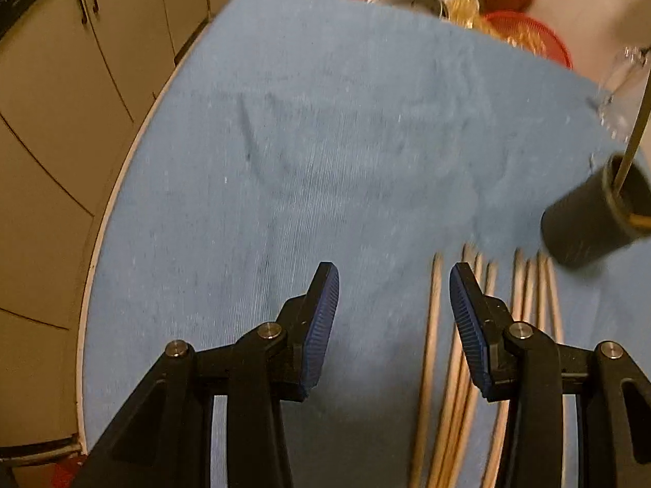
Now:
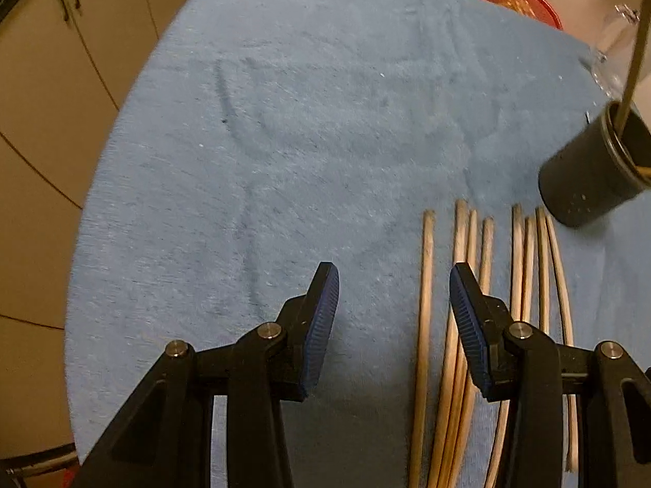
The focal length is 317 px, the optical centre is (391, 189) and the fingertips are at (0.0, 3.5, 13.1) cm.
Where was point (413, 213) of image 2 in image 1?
[423, 255]
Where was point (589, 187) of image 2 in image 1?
[588, 233]
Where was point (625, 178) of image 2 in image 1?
[621, 228]
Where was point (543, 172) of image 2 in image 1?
[546, 217]
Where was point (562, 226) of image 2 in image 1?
[561, 267]
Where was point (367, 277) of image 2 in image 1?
[379, 313]
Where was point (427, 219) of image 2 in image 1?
[436, 262]
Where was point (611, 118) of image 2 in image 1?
[612, 174]
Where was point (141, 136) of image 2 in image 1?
[165, 165]
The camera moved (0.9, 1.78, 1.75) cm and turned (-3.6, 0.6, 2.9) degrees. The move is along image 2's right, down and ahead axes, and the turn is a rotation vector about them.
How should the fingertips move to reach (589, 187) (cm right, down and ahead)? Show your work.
Match in image 1: (588, 233)
Lens distortion: too large to triangulate
Depth ≈ 21.7 cm
Right of the camera ≈ 15.8 cm
Down from the camera ≈ -0.2 cm
From the fingertips = (right, down, depth) - fingertips = (15.8, -0.2, 21.7) - (0.0, 3.5, 13.1) = (15.8, -3.7, 8.6) cm
Is that point where the fingertips would close? no
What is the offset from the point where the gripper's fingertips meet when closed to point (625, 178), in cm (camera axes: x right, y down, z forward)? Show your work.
Match in image 1: (621, 228)
Lens distortion: too large to triangulate
Depth ≈ 18.6 cm
Right of the camera ≈ 17.2 cm
Down from the camera ≈ -0.9 cm
From the fingertips = (right, down, depth) - fingertips = (17.2, -0.9, 18.6) - (0.0, 3.5, 13.1) = (17.2, -4.4, 5.5) cm
Is that point where the fingertips would close? no
